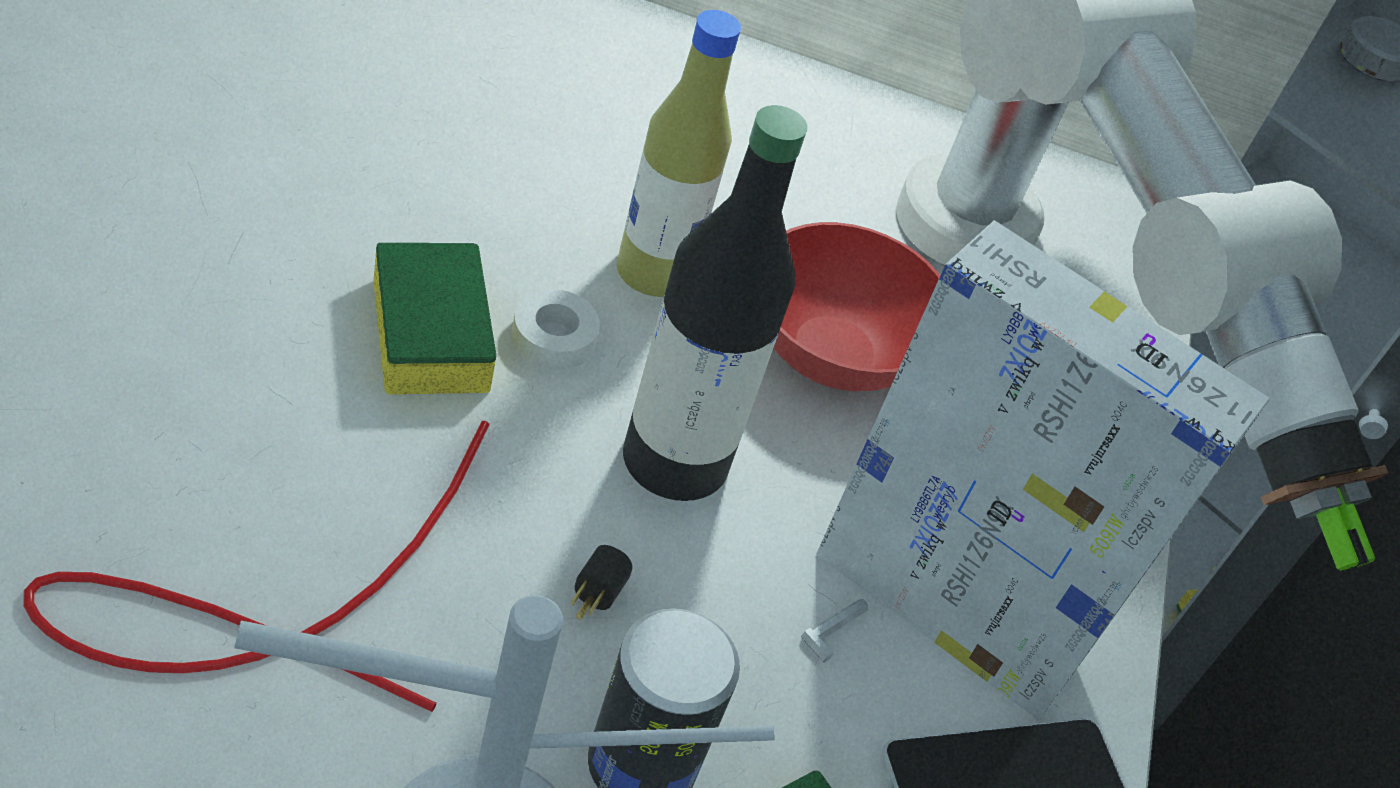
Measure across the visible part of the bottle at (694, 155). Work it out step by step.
Actual size ≈ 5.8 cm
Opposite edges: (645, 143), (725, 163)
Apparent size = sqrt((725 - 645)^2 + (163 - 143)^2) = 82 px
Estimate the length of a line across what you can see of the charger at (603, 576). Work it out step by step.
Actual size ≈ 5.0 cm
Opposite edges: (576, 617), (620, 551)
Apparent size = sqrt((620 - 576)^2 + (617 - 551)^2) = 79 px
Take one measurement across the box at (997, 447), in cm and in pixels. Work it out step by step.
Actual size ≈ 18.1 cm
Opposite edges: (896, 374), (1154, 559)
Apparent size = sqrt((1154 - 896)^2 + (559 - 374)^2) = 317 px
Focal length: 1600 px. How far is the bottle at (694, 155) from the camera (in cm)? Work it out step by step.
Depth = focal length * actual size / apparent size = 1600 * 5.8 / 82 = 113.2 cm
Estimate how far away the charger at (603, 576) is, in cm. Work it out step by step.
Depth = focal length * actual size / apparent size = 1600 * 5.0 / 79 = 101.3 cm
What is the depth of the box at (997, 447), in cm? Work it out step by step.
Depth = focal length * actual size / apparent size = 1600 * 18.1 / 317 = 91.4 cm
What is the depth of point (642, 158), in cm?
115.1
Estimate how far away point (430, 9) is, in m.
1.396
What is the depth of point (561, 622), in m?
0.722
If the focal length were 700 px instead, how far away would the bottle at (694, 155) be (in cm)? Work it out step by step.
Depth = focal length * actual size / apparent size = 700 * 5.8 / 82 = 49.5 cm
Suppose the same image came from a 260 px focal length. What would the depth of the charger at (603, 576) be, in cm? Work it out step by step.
Depth = focal length * actual size / apparent size = 260 * 5.0 / 79 = 16.5 cm
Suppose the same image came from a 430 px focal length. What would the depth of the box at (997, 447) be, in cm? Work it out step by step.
Depth = focal length * actual size / apparent size = 430 * 18.1 / 317 = 24.6 cm
